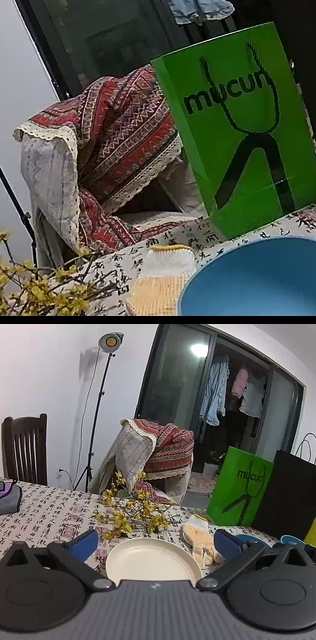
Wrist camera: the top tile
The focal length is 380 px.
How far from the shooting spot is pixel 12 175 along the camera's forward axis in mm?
1700

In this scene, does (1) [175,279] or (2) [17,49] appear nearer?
(1) [175,279]

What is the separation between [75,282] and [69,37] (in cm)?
163.8

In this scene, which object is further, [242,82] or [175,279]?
[242,82]

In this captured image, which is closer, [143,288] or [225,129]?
[143,288]

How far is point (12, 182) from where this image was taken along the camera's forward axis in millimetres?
1701

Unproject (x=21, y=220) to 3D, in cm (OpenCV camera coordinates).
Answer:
(-64.5, 28.0, 172.2)

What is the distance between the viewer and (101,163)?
1059 mm

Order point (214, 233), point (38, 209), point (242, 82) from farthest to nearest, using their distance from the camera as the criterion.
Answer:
point (38, 209)
point (214, 233)
point (242, 82)

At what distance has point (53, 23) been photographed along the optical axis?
186.4cm

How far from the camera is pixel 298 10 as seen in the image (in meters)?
0.477

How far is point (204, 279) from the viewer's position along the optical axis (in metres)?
0.354

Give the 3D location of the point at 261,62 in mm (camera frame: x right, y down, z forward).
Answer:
(140, -134, 504)

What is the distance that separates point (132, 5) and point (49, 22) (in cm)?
43.1

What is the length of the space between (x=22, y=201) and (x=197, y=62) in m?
1.439

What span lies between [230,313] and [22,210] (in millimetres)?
1540

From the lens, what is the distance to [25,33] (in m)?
1.783

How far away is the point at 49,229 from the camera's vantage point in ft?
3.909

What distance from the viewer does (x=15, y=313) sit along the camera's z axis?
51.1 centimetres

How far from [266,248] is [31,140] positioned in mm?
883

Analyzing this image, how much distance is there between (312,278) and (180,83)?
28.6 cm

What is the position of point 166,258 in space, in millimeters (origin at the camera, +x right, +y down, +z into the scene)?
(11, 132, 500)

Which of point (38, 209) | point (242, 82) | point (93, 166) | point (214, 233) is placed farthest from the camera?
point (38, 209)
